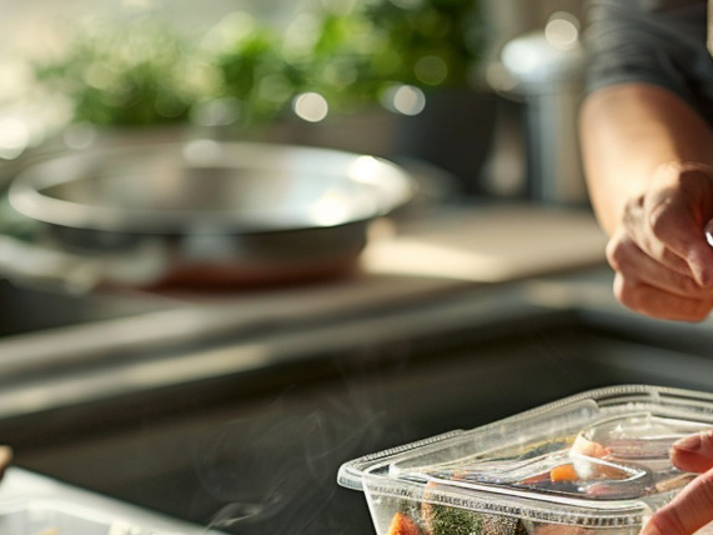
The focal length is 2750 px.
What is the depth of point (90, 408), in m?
1.85
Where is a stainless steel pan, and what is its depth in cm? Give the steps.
Location: (210, 211)
Opposite edges: (19, 214), (412, 196)
Size in pixels = sqrt((412 - 19)^2 + (214 - 196)^2) = 393 px
True size: about 32.5 cm
Distance from the camera = focal length * true size / size in pixels = 2750 * 32.5 / 393 = 227.4 cm
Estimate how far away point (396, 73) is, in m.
2.81
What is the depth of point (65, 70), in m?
2.62
